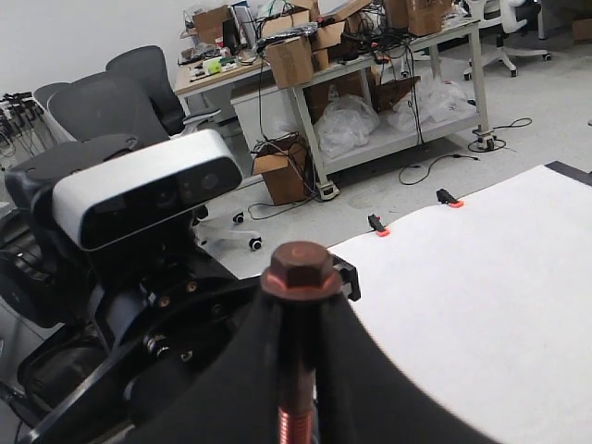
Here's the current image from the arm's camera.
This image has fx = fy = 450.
In reality, the box at x=289, y=55 is 0.22m wide.
The estimated width of the rusty bolt at x=301, y=275 is 0.02m.
The distance from the camera to the box at x=289, y=55 comes out to 2.35m.
